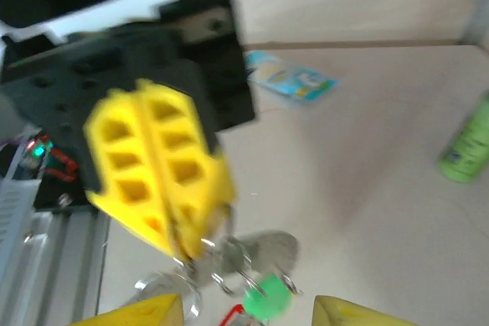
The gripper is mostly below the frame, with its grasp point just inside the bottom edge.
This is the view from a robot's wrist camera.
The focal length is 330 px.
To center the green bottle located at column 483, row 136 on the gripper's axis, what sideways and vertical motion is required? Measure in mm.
right: 266, down: 36
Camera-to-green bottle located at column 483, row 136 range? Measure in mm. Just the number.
369
